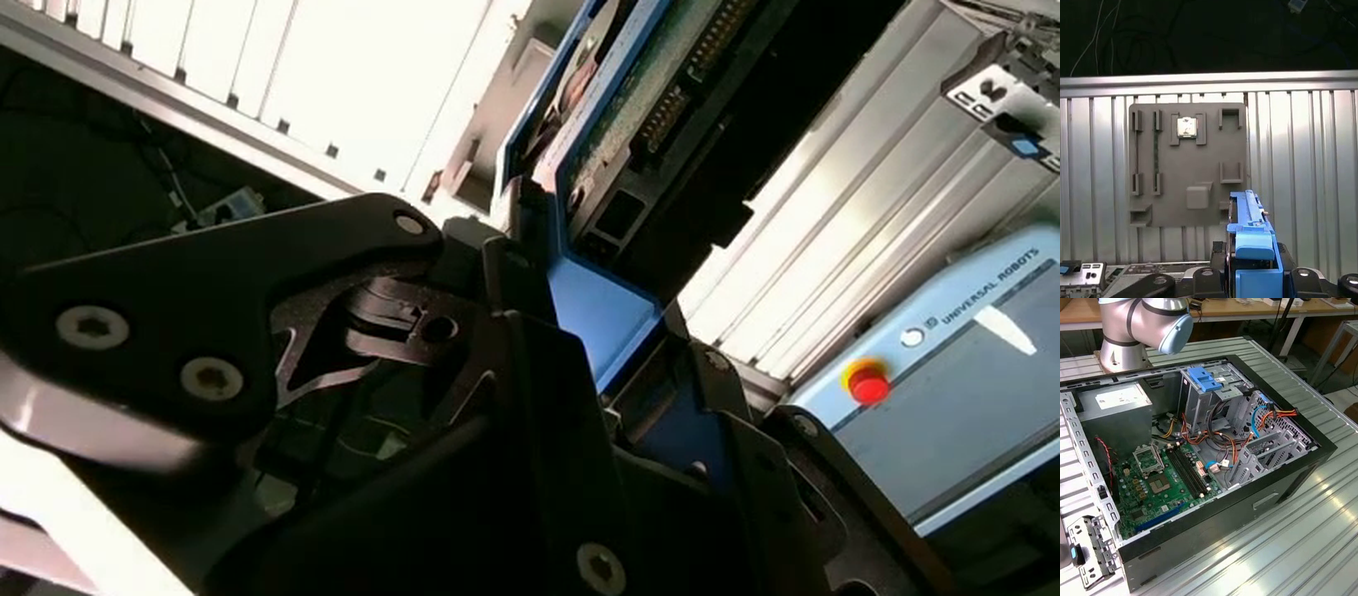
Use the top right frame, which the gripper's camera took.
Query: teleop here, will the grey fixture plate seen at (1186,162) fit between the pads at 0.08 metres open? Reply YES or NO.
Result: NO.
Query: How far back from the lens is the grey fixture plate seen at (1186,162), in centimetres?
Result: Around 48.4 centimetres.
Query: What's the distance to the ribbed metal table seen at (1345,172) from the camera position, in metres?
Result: Around 0.506 metres.
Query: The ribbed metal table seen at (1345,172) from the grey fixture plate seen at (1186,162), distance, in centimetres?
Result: Around 29.1 centimetres.
